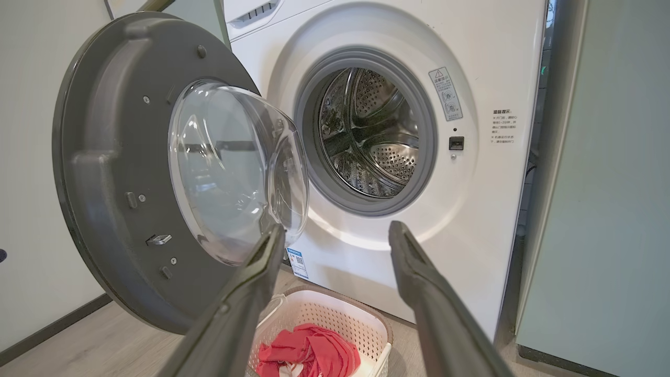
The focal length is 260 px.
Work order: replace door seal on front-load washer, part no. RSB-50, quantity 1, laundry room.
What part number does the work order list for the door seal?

RSB-50

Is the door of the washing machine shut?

No, the door is swung open.

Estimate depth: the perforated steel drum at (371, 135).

843 mm

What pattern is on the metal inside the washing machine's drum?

Small round holes

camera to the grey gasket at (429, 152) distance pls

443 mm

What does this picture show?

A gripper points toward a white front-loading washing machine with its round door open and a basket of red fabric on the floor in front of it.

